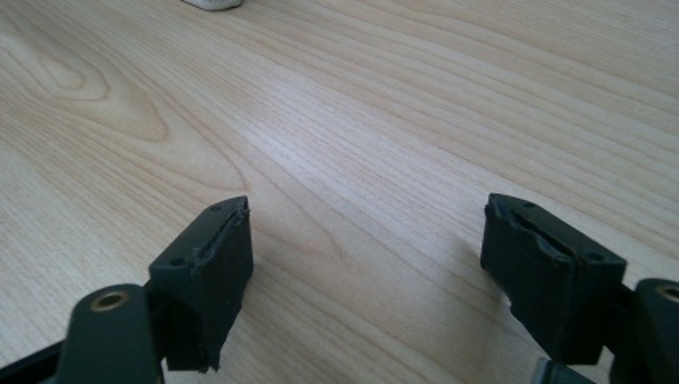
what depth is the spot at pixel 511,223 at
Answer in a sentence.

From where the picture was taken, the spot at pixel 511,223 is about 7.6 cm away.

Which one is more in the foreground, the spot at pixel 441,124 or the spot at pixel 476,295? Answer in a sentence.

For the spot at pixel 441,124 versus the spot at pixel 476,295, closer to the camera is the spot at pixel 476,295.

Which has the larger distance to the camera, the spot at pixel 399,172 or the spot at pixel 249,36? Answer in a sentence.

Of the spot at pixel 399,172 and the spot at pixel 249,36, the more remote from the camera is the spot at pixel 249,36.

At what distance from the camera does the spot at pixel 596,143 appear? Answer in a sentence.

In camera coordinates, the spot at pixel 596,143 has a depth of 12.9 cm.

